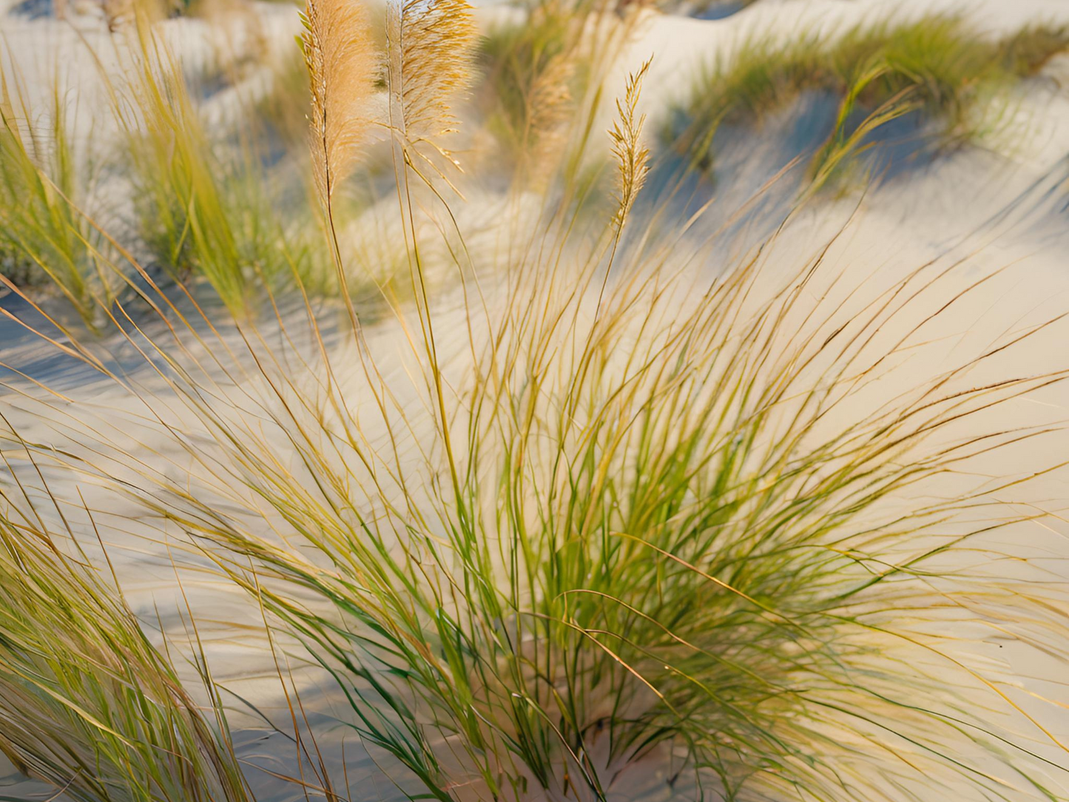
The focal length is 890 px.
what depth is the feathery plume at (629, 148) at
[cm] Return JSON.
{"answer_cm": 97.4}
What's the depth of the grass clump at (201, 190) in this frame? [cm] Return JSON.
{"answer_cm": 193.3}
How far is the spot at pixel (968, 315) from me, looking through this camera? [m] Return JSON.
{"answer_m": 2.093}
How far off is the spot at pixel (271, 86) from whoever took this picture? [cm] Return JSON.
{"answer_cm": 269.3}
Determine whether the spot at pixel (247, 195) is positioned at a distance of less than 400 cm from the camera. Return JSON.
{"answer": true}
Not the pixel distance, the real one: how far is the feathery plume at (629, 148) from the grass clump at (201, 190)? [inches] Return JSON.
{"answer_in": 50.4}
